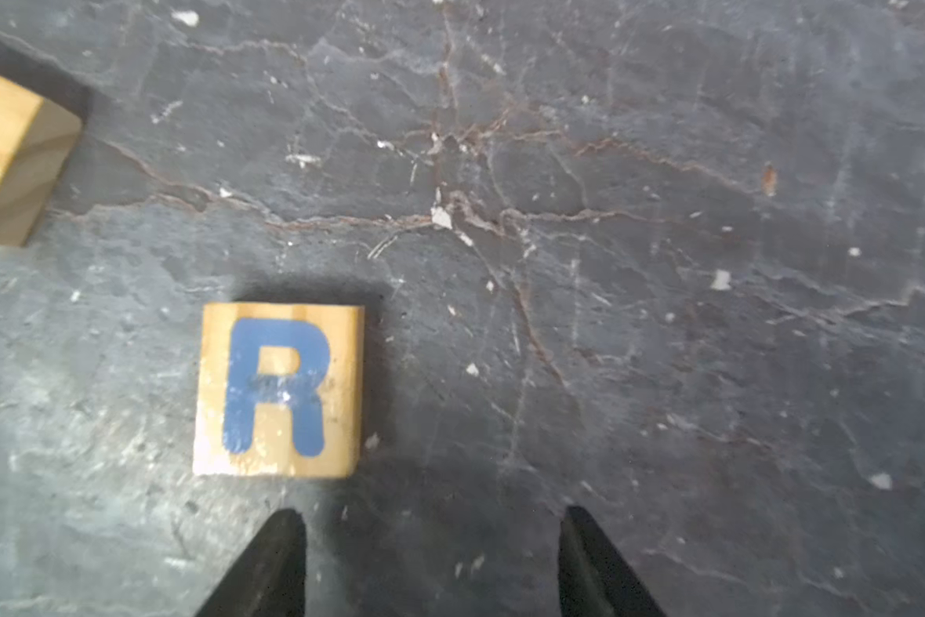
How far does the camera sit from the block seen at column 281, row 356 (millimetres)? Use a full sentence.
The estimated depth of the block seen at column 281, row 356 from the camera is 100 mm.

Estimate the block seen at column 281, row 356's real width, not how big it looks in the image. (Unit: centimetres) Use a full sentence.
The real width of the block seen at column 281, row 356 is roughly 3.0 cm.

